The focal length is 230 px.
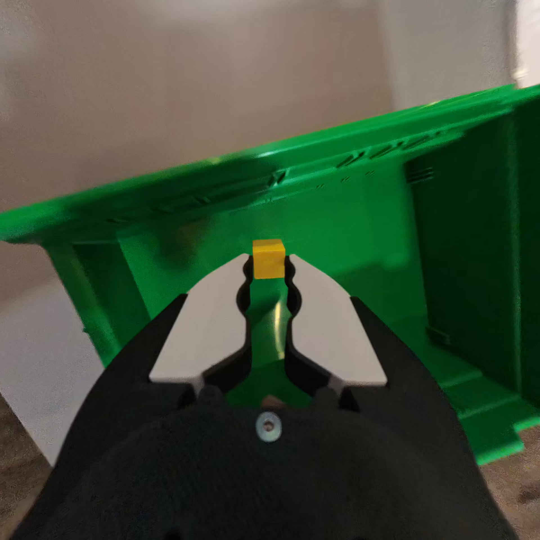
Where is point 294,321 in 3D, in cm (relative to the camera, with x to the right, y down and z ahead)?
(0.9, 1.9, 8.3)

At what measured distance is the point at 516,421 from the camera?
158 millimetres

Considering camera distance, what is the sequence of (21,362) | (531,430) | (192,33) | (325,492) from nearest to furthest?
(325,492) → (192,33) → (21,362) → (531,430)

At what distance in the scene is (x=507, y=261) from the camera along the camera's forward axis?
0.15m

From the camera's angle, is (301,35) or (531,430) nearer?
(301,35)

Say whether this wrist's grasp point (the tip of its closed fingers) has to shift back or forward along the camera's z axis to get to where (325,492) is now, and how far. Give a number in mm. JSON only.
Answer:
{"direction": "back", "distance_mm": 104}

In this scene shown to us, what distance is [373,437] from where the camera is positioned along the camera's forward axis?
0.05 metres

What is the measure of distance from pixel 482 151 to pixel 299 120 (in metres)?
0.13

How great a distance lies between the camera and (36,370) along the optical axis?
0.20 metres

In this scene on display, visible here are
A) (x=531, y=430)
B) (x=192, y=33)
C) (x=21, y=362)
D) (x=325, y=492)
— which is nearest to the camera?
(x=325, y=492)

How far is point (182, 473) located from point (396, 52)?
29.0 centimetres

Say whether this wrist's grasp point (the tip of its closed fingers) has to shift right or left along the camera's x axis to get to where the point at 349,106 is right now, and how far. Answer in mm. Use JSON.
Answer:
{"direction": "right", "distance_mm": 67}

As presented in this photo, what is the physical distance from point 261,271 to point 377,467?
10.8 cm

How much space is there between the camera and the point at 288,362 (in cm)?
7.6

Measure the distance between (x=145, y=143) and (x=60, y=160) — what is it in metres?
0.07

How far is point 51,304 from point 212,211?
16.1 centimetres

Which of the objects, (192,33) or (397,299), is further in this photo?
(397,299)

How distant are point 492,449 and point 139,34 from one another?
378 mm

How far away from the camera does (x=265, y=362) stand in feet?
0.74

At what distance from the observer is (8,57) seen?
15.9cm

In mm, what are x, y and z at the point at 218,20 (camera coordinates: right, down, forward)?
(-39, -187, 170)

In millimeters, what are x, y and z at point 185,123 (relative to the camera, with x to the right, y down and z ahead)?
(-67, -116, 180)

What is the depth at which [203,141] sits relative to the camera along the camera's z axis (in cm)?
18.4

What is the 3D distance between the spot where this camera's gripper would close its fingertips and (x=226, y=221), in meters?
0.07

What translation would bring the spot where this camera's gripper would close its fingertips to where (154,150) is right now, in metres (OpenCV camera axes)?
(-0.092, -0.088, 0.035)

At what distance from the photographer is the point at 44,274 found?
0.618 ft

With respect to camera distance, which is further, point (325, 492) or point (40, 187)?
point (40, 187)
